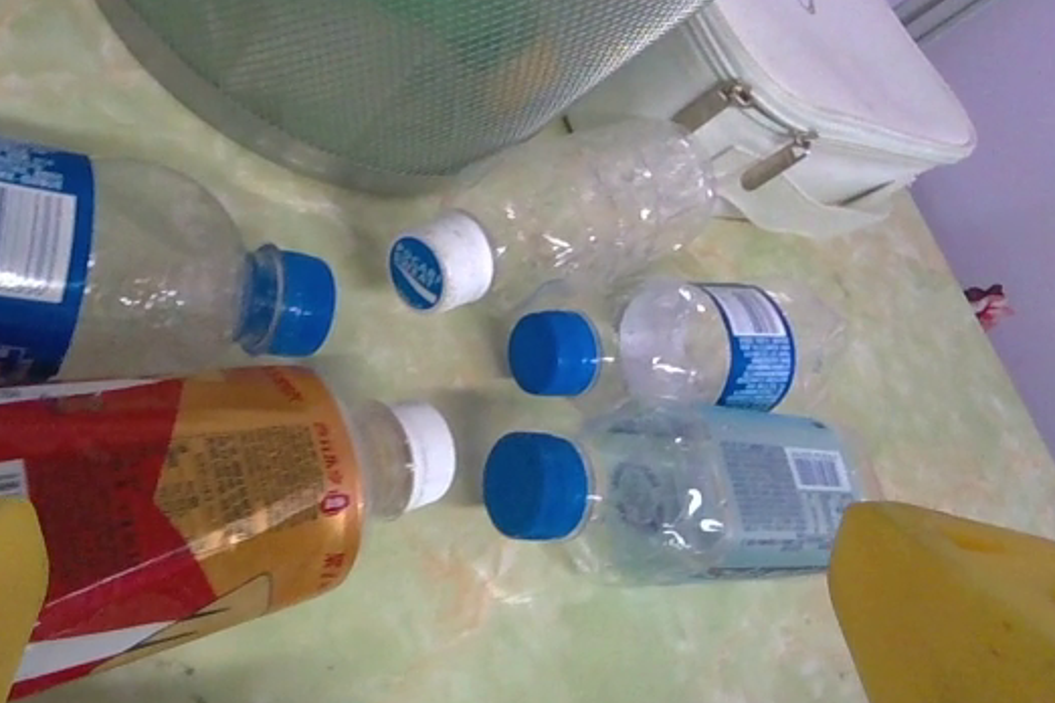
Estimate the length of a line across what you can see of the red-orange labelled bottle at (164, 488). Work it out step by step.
Real size ≈ 5.4 cm
Edge pixels: (155, 377), (177, 645)
Size in pixels = √((177 − 155)² + (645 − 377)²) = 269 px
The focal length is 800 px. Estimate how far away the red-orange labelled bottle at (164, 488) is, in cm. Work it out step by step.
Distance from the camera = focal length × real size ÷ size in pixels = 800 × 5.4 ÷ 269 = 16.1 cm
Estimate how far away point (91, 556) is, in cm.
14.2
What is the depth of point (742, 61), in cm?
33.3
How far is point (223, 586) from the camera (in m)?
0.160
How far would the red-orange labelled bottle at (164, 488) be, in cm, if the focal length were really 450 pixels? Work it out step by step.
Distance from the camera = focal length × real size ÷ size in pixels = 450 × 5.4 ÷ 269 = 9.0 cm
